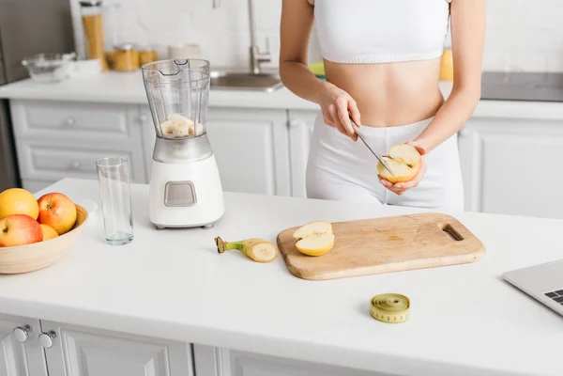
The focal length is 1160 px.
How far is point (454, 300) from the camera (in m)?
1.963
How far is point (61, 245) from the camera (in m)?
2.110
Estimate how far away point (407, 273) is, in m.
2.066
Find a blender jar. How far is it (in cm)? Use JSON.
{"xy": [177, 97], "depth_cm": 234.8}
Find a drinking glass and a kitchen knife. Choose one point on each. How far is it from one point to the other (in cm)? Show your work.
Drinking glass: at (115, 199), depth ~ 221.3 cm
Kitchen knife: at (366, 144), depth ~ 217.3 cm
Gap across the image ~ 48.8 cm
Depth gap = 221.3 - 217.3 = 4.0 cm
Distance = sqrt(gap across the image**2 + depth gap**2) = sqrt(48.8**2 + 4.0**2) = 49.0 cm
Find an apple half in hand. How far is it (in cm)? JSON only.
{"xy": [401, 164], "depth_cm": 218.3}
